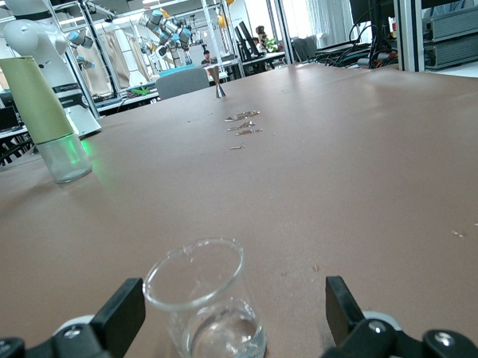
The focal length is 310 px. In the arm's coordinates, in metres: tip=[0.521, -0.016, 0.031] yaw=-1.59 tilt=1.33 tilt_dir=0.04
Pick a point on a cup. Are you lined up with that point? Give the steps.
Cup: pixel (204, 302)
Spot straight below the gripper: (253, 332)
Offset right in the picture ≈ -0.030 m
Offset up in the picture ≈ 0.022 m
Picture right, in the arm's axes = (cos(yaw), sin(yaw)) = (cos(-1.59), sin(-1.59)) = (-0.019, -1.000)
Picture up, in the arm's axes = (-sin(yaw), cos(yaw)) = (1.000, -0.019)
Move = offset right × picture right + offset up × picture up = -0.030 × (-0.019, -1.000) + 0.022 × (1.000, -0.019) = (0.023, 0.030) m
Target = tip + move = (0.521, -0.016) + (0.023, 0.030) = (0.544, 0.014) m
Length of the move = √(0.023² + 0.030²) = 0.038 m
Lined up (within 0.02 m)? 0.038 ≥ 0.02, so no
